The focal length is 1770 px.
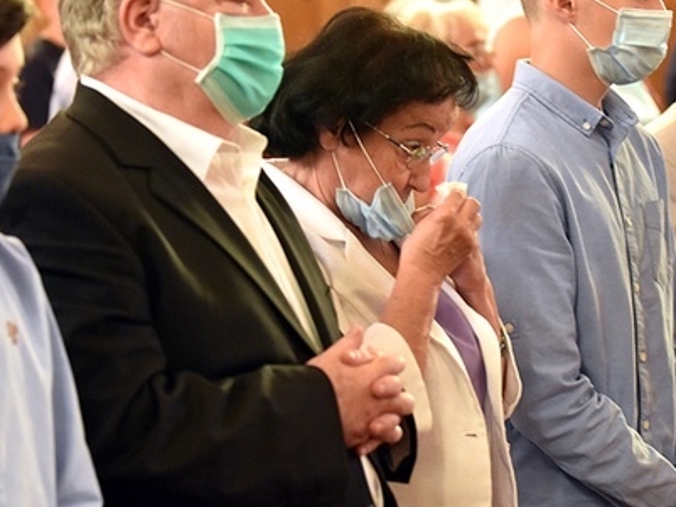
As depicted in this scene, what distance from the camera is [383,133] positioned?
8.75ft

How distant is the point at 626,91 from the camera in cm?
526

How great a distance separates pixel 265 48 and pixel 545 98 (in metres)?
0.81

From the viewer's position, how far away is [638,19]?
10.1 feet

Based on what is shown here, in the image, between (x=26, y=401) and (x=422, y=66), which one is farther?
(x=422, y=66)

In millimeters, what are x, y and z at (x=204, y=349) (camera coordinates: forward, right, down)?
(2230, -167, 120)

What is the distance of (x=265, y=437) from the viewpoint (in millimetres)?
2173

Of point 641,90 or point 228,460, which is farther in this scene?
point 641,90

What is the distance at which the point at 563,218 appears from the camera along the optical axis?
2928mm

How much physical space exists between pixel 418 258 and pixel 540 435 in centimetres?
53

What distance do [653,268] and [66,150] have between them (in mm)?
1169

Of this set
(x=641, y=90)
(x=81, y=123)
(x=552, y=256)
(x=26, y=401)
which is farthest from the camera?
(x=641, y=90)

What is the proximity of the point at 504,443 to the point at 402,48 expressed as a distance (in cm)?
63

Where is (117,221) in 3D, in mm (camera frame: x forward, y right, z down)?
(2203, -273, -40)

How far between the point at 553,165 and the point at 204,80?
0.78m

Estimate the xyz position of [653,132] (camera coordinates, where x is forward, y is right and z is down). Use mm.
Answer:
(3498, 625, -241)

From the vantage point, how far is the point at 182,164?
2328 mm

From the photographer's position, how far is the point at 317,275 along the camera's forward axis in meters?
2.52

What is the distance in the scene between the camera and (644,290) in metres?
3.00

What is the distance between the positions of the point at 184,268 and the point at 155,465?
10.2 inches

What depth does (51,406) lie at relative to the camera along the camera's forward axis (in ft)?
6.56

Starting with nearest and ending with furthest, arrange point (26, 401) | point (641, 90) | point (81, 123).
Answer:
point (26, 401)
point (81, 123)
point (641, 90)

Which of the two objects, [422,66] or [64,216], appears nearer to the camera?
[64,216]
